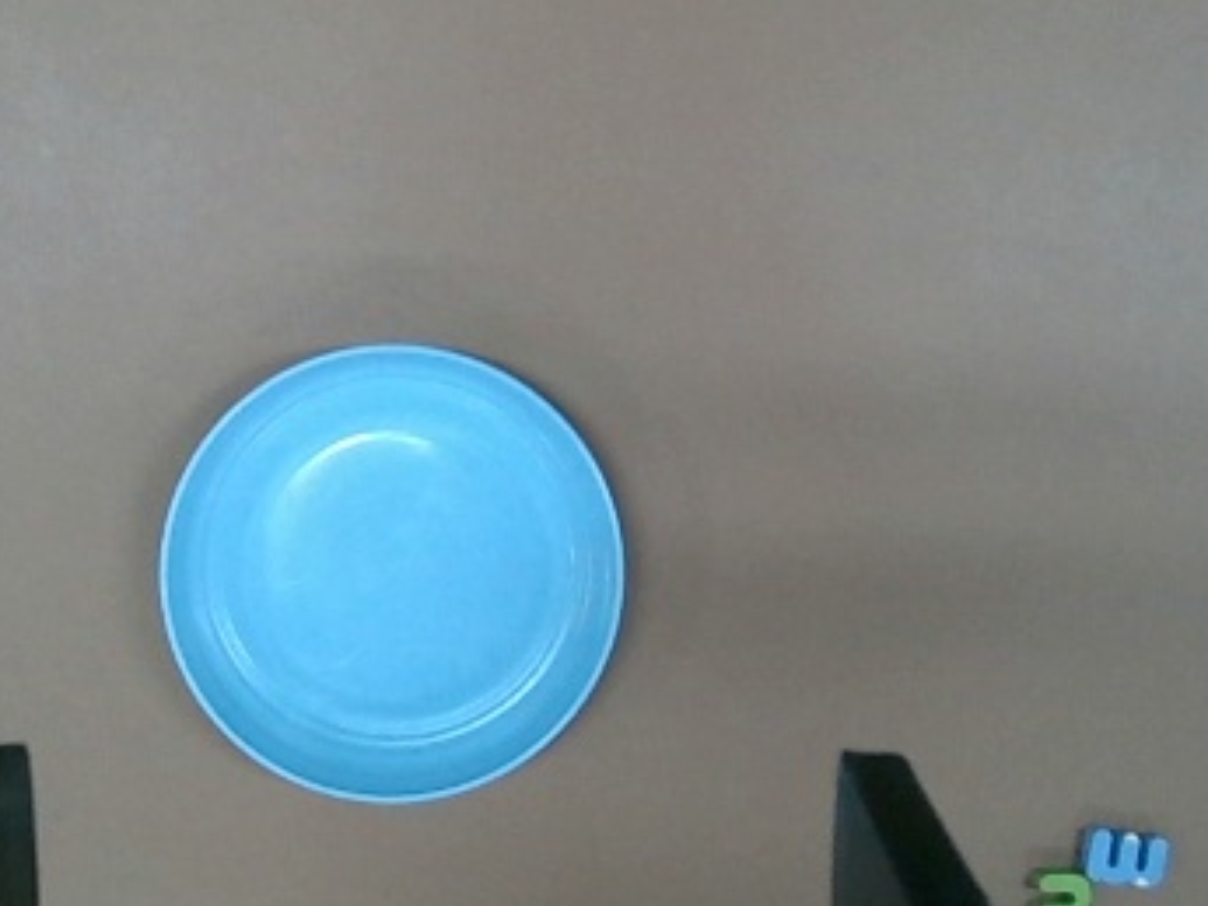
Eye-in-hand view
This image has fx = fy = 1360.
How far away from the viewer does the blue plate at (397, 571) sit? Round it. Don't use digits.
twenty-four inches

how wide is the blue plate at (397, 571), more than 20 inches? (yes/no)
no

